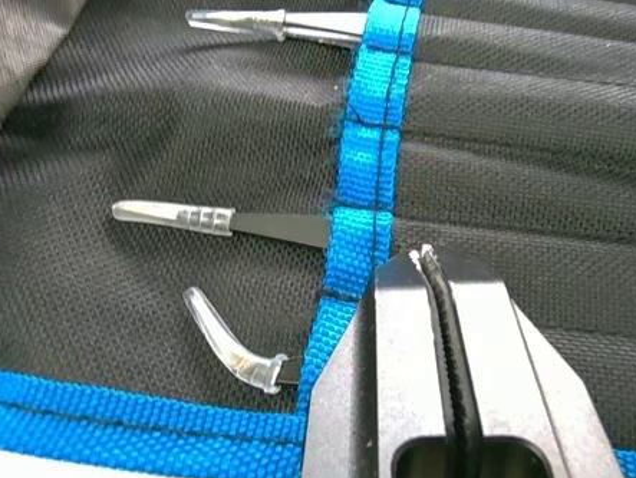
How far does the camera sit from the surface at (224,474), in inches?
Roughly 3.5 in
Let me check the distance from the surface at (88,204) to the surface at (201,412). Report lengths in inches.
Roughly 1.9 in
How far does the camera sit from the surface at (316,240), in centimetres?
Roughly 10.8 cm
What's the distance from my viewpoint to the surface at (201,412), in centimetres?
Roughly 9.4 cm
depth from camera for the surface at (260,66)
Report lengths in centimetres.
Roughly 13.2 cm
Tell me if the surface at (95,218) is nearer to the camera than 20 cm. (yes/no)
Yes
